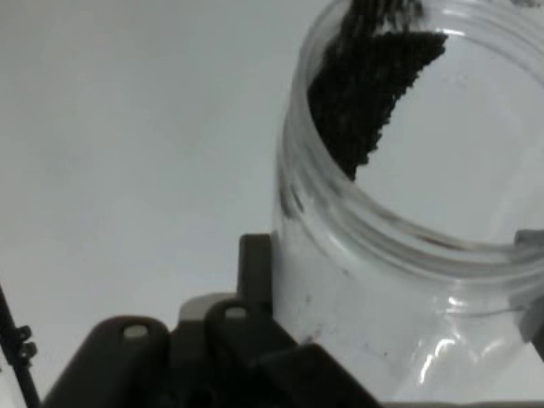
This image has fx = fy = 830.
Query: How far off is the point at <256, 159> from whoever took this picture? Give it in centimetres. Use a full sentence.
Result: The estimated depth of the point at <256, 159> from the camera is 93.3 cm.
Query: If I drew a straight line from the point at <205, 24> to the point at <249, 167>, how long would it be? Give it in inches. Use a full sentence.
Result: The distance of the point at <205, 24> from the point at <249, 167> is about 6.7 in.
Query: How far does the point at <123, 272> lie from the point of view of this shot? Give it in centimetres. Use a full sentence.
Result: The range from the camera to the point at <123, 272> is 95.6 cm.
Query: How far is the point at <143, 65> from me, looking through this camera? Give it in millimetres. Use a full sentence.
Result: From where the picture was taken, the point at <143, 65> is about 948 mm away.
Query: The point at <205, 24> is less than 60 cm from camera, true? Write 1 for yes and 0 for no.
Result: 0
